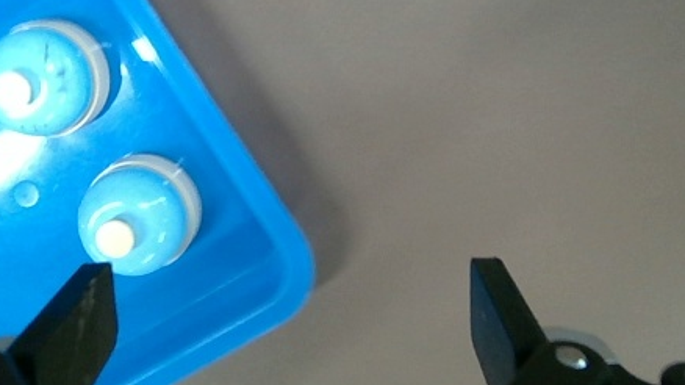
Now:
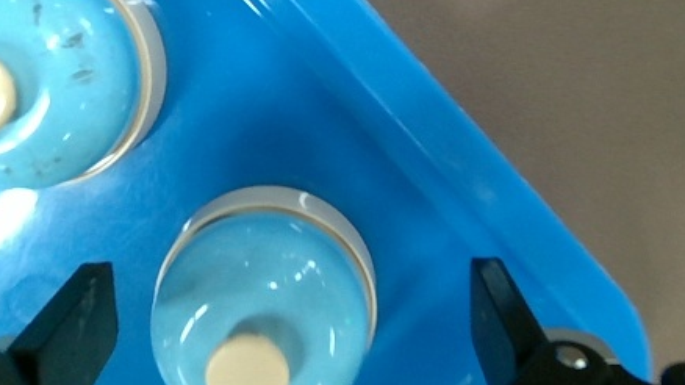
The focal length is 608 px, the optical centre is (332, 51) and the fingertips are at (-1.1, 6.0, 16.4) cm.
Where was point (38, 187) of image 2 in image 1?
[35, 135]
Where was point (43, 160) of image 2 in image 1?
[39, 124]
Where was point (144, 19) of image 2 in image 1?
[99, 57]
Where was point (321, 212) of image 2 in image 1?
[175, 172]
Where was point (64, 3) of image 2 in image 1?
[59, 53]
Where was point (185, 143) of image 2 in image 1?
[115, 124]
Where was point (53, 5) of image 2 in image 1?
[54, 54]
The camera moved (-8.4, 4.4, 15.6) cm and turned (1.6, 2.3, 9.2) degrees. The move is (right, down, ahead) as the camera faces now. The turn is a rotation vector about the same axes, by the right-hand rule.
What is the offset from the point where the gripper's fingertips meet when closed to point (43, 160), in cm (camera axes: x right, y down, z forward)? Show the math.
In image 1: (39, 124)
Lens distortion: small
Corrected for the turn = (39, 124) rotated by (-1.6, -2.3, -9.2) degrees = (24, 192)
Shift in y = 192 - 160 = 32 px
Pixels from centre = 192 - 51 = 141 px
Depth = (focal length · move down - pixels from centre · move ahead) / shift = (608 · 4.4 - 141 · 15.6) / 32 = (2675.2 - 2199.6) / 32 = 475.6 / 32 = 14.9 cm
Right of the camera = (x - centre x) · depth / focal length = (43 - 332) · 14.9 / 608 = -7.1 cm
Down from the camera = (y - centre y) · depth / focal length = (160 - 51) · 14.9 / 608 = 2.7 cm
From the fingertips = (right, down, depth) - fingertips = (-7.1, 2.7, 14.9) - (-1.1, 6.0, 16.4) = (-6.0, -3.3, -1.5) cm
Between the fingers? no
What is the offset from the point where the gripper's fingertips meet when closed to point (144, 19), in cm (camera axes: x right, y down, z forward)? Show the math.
In image 1: (99, 57)
Lens distortion: small
Corrected for the turn = (99, 57) rotated by (-1.6, -2.3, -9.2) degrees = (76, 114)
Shift in y = 114 - 19 = 95 px
Pixels from centre = 114 - 51 = 63 px
Depth = (focal length · move down - pixels from centre · move ahead) / shift = (608 · 4.4 - 63 · 15.6) / 95 = (2675.2 - 982.8) / 95 = 1692.4 / 95 = 17.8 cm
Right of the camera = (x - centre x) · depth / focal length = (144 - 332) · 17.8 / 608 = -5.5 cm
Down from the camera = (y - centre y) · depth / focal length = (19 - 51) · 17.8 / 608 = -0.9 cm
From the fingertips = (right, down, depth) - fingertips = (-5.5, -0.9, 17.8) - (-1.1, 6.0, 16.4) = (-4.4, -6.9, 1.4) cm
Between the fingers? no
